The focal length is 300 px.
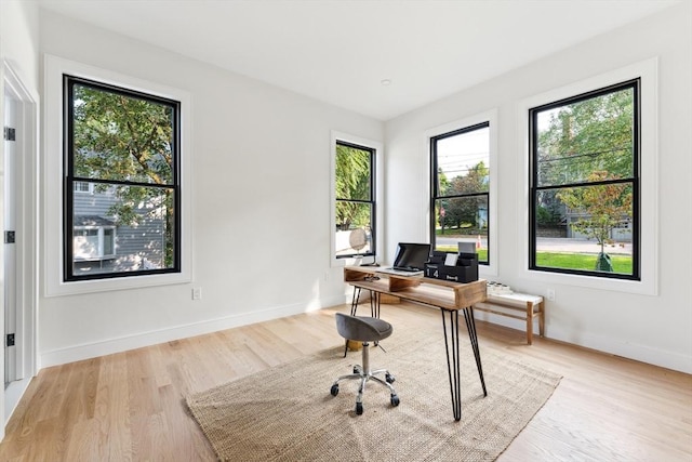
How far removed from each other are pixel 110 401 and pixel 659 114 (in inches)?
191

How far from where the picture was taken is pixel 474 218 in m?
4.07

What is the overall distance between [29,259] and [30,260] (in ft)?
0.04

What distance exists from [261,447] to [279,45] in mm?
3363

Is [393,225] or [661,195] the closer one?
[661,195]

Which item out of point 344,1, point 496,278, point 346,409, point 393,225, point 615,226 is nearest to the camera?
point 346,409

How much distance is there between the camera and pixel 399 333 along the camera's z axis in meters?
3.39

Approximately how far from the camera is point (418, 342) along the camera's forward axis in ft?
10.3

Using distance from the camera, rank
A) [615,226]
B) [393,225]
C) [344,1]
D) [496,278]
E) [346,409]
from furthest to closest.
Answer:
[393,225], [496,278], [615,226], [344,1], [346,409]

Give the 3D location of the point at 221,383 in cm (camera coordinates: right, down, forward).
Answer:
(-97, 118, 234)

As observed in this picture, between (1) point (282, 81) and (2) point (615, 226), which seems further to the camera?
(1) point (282, 81)

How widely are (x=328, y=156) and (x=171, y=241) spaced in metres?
2.34

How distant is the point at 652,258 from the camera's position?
2.62 m

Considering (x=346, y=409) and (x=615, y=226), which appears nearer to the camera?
(x=346, y=409)

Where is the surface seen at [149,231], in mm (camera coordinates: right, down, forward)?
(-2031, 0, 3129)

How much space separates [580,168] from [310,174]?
3.14 m

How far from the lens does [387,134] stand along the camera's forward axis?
5152mm

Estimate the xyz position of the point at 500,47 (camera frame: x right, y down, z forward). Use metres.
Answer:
(1.57, -1.88, 3.08)

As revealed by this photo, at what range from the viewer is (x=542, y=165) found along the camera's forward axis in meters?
3.43

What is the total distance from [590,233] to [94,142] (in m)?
4.95

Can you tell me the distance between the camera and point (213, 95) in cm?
342

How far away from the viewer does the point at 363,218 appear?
16.6ft

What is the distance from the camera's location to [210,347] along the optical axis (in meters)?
3.00
